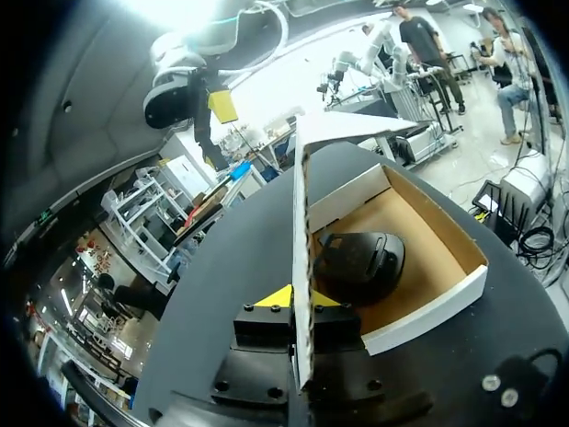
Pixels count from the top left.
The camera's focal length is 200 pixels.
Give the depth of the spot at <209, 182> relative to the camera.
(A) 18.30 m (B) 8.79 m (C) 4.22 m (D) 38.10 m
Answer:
C
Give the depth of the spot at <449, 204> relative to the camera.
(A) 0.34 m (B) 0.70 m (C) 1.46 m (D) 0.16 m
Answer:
D
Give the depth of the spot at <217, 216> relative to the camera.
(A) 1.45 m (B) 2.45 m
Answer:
A
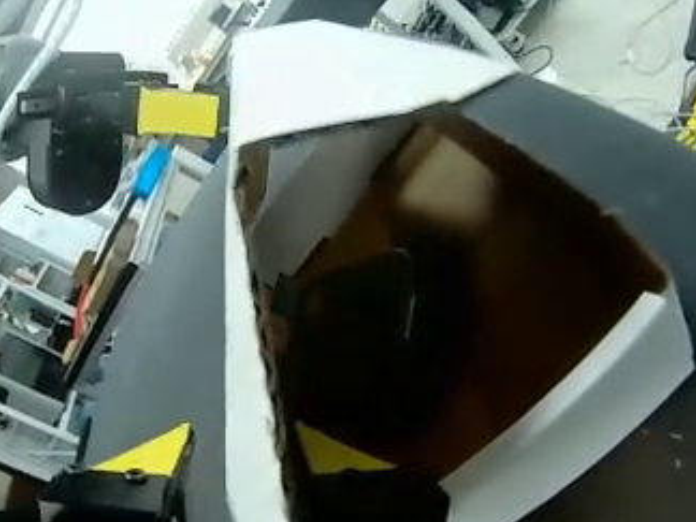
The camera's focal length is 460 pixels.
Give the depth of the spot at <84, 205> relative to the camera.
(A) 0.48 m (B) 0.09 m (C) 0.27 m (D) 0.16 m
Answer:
C
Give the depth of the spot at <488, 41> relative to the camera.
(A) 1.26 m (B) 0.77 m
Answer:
A
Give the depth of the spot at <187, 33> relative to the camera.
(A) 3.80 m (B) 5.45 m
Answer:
A
